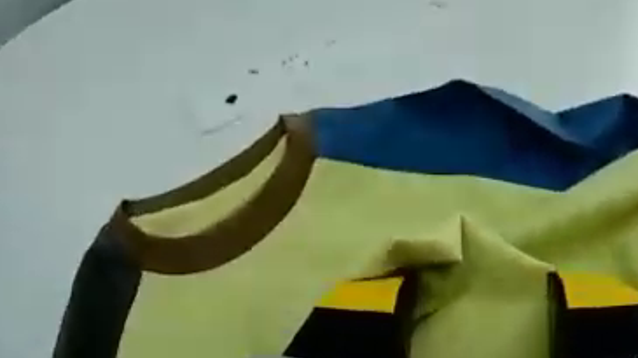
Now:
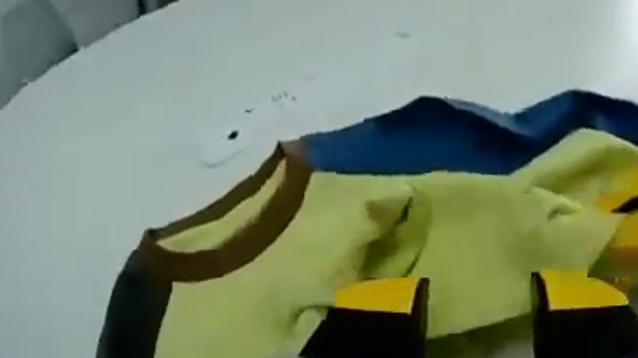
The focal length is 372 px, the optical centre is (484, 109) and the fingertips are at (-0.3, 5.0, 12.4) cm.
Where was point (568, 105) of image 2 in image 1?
[618, 111]
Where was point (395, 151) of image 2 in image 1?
[417, 141]
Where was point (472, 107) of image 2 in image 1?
[512, 100]
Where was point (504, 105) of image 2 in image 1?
[544, 102]
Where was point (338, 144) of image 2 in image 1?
[351, 124]
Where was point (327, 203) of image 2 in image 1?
[332, 196]
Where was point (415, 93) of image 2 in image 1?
[447, 75]
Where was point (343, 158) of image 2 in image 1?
[356, 142]
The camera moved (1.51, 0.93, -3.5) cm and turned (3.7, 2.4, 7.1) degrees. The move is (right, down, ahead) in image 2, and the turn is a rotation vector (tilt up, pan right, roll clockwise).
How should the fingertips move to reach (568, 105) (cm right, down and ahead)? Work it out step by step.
In image 1: (618, 111)
Lens distortion: too large to triangulate
Depth by eye ≈ 28.3 cm
Right of the camera ≈ 6.6 cm
Down from the camera ≈ -0.3 cm
From the fingertips = (right, down, depth) − fingertips = (6.6, -0.3, 28.3) − (-0.3, 5.0, 12.4) = (6.9, -5.3, 15.9) cm
Is that point where the fingertips would close? no
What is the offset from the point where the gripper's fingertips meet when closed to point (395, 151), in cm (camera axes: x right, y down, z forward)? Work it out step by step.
In image 1: (417, 141)
Lens distortion: small
Without the rotation = (417, 141) rotated by (-3.7, -2.4, -7.1) degrees = (406, 175)
Parallax in y = 175 − 151 = 24 px
Pixels from centre = 175 − 109 = 66 px
Depth = (focal length × move down − pixels from centre × move ahead) ÷ parallax = (372 × 0.93 − 66 × (-3.5)) ÷ 24 = (345.96 − (-231)) ÷ 24 = 576.96 ÷ 24 = 24.0 cm
Right of the camera = (x − centre x) × depth ÷ focal length = (395 − 484) × 24.0 ÷ 372 = -5.7 cm
Down from the camera = (y − centre y) × depth ÷ focal length = (151 − 109) × 24.0 ÷ 372 = 2.7 cm
From the fingertips = (right, down, depth) − fingertips = (-5.7, 2.7, 24.0) − (-0.3, 5.0, 12.4) = (-5.4, -2.3, 11.6) cm
Is that point where the fingertips would close? no
